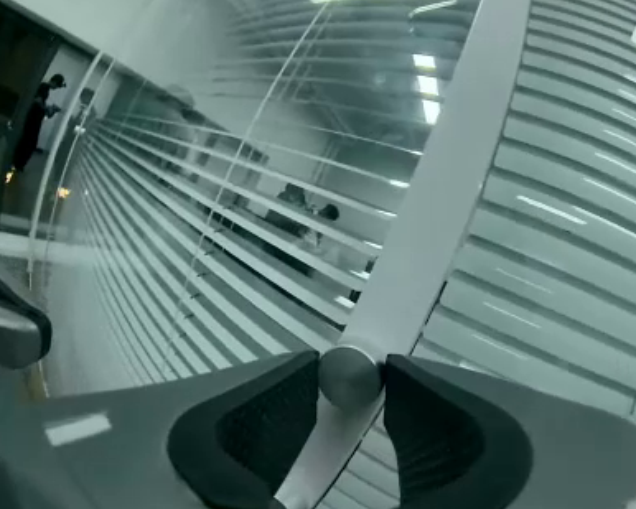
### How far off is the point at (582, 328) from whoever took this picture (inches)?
2.9

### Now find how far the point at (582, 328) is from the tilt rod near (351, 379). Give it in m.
0.111

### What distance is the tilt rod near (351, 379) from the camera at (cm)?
11.1

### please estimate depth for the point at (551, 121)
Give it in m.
0.082

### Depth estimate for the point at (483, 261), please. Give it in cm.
9.8

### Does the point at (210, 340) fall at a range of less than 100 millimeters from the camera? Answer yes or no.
no

